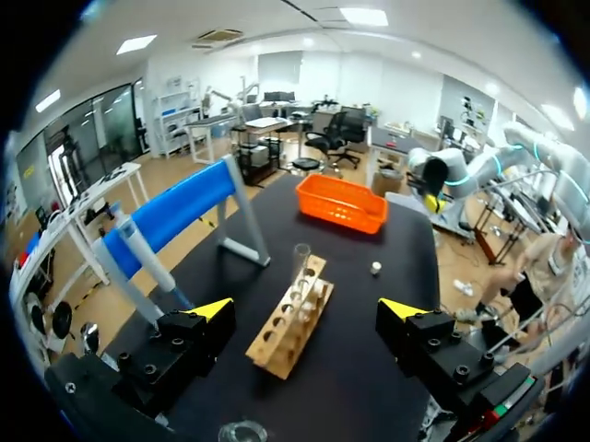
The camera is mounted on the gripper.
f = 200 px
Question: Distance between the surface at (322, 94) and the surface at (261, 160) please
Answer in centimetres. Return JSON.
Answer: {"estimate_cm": 334.7}

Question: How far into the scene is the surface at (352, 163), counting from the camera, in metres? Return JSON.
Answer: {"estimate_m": 3.126}

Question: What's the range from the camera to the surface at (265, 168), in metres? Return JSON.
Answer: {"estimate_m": 2.642}

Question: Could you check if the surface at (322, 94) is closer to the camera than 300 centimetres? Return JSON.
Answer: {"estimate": false}

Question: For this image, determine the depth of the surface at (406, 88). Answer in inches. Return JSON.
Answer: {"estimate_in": 131.3}

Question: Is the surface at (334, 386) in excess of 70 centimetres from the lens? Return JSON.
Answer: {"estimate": false}

